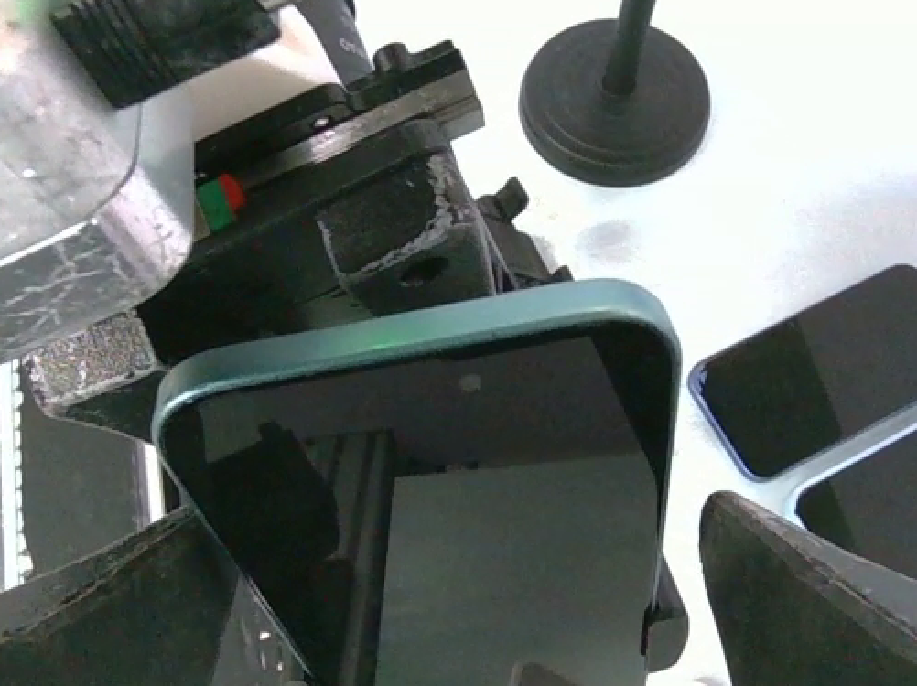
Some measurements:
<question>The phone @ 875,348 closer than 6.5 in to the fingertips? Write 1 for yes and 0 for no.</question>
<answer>0</answer>
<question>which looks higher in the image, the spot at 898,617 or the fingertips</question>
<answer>the fingertips</answer>
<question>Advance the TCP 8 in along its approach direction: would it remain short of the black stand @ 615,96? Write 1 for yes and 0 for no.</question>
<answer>1</answer>
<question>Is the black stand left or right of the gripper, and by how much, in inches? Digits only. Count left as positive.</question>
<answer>-3.4</answer>
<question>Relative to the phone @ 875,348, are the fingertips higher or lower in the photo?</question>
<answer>lower</answer>
